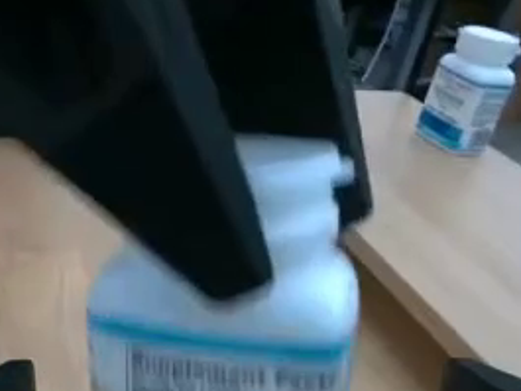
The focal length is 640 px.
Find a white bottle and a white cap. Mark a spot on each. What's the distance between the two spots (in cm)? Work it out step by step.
White bottle: at (219, 376), depth ≈ 10.9 cm
White cap: at (490, 46), depth ≈ 43.3 cm
Offset in the image plane ≈ 27.2 cm
Depth offset = 43.3 − 10.9 = 32.4 cm
Total distance = √(offset in the image plane² + depth offset²) = √(27.2² + 32.4²) = 42.3 cm
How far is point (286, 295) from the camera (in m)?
0.103
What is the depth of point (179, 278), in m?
0.098
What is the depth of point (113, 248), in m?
0.383
